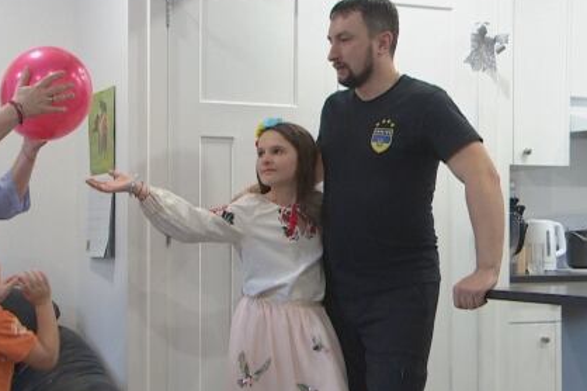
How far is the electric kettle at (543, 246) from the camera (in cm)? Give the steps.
Edges: (543, 219), (543, 274)
True size ≈ 23.5 cm
Apparent size = 274 − 219 = 55 px
Focal length ≈ 870 px
Distance = focal length × true size / apparent size = 870 × 23.5 / 55 = 371.7 cm
